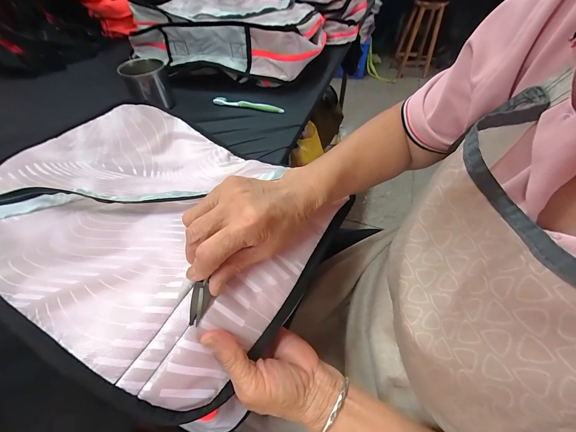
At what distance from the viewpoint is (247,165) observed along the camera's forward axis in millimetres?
453

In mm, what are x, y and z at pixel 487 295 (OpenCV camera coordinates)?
(117, 46, 152)

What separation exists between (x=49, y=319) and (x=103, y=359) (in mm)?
63

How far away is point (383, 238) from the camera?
1.366 feet

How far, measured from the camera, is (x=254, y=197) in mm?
215

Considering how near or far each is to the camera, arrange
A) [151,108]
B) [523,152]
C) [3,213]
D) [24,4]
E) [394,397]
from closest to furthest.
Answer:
1. [523,152]
2. [394,397]
3. [3,213]
4. [151,108]
5. [24,4]

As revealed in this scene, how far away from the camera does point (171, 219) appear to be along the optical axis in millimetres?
319

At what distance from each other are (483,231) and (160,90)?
0.688 m

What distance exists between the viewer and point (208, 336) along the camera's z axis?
215 mm

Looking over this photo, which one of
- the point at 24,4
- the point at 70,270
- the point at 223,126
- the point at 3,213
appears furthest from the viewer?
the point at 24,4

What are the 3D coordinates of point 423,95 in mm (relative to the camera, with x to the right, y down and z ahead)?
(161, -144, 310)

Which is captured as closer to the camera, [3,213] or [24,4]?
[3,213]

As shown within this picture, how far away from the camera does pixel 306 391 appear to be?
230 millimetres

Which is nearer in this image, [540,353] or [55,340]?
[540,353]

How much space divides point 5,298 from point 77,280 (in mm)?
57

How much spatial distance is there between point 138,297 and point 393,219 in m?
1.343

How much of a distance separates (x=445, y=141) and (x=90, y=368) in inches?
15.41

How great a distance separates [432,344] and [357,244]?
0.278m

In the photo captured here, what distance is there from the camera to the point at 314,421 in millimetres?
226

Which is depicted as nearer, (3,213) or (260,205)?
(260,205)

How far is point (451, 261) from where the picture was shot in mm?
193

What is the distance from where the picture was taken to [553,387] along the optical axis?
0.398 ft

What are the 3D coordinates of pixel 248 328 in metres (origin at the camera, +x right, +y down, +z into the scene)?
(-0.036, 0.103, 0.237)
